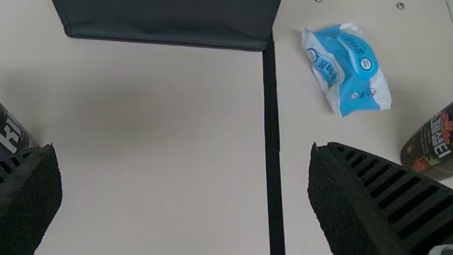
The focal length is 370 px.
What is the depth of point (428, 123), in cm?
42.9
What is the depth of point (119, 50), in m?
0.52
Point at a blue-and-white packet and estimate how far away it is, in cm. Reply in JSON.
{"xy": [347, 71], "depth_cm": 46.5}
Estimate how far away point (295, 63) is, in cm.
53.3
